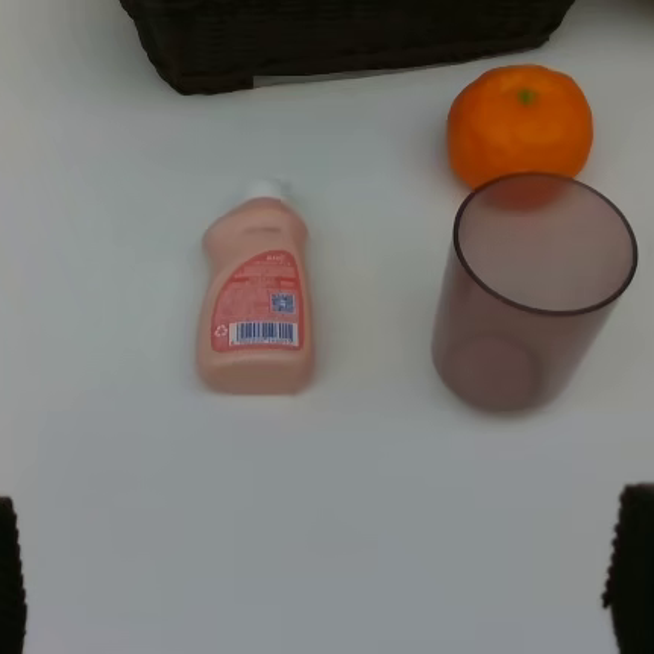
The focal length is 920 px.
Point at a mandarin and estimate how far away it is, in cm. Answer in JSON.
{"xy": [519, 125], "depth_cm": 46.1}
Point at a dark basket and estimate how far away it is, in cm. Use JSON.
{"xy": [327, 17], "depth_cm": 50.1}
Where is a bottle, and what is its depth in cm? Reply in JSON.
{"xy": [254, 313], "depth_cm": 41.9}
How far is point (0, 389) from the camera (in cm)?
43.2
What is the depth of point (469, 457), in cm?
42.2
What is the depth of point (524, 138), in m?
0.460
